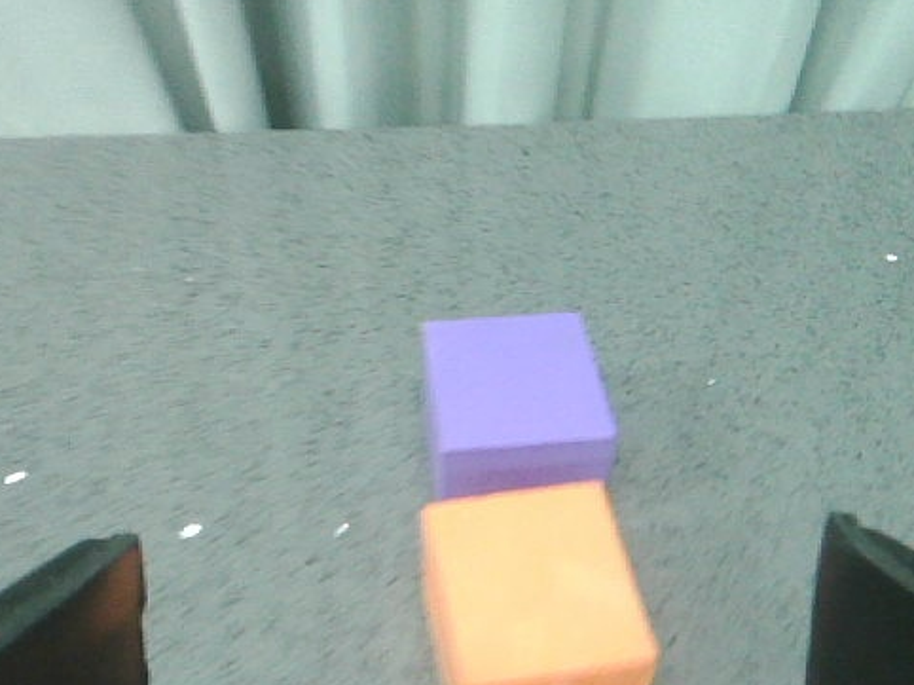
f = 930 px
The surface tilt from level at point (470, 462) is 88°.
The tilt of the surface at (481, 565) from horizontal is 1°.
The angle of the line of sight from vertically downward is 43°.
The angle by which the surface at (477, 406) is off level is 1°.
